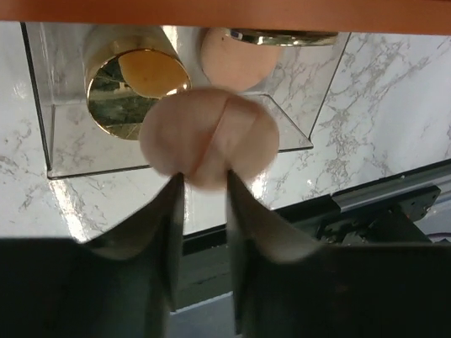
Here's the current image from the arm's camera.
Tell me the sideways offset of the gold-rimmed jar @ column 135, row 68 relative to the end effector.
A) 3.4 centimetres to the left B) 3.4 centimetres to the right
A
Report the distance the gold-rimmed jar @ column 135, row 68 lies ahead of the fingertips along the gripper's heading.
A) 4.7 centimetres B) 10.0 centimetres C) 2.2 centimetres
A
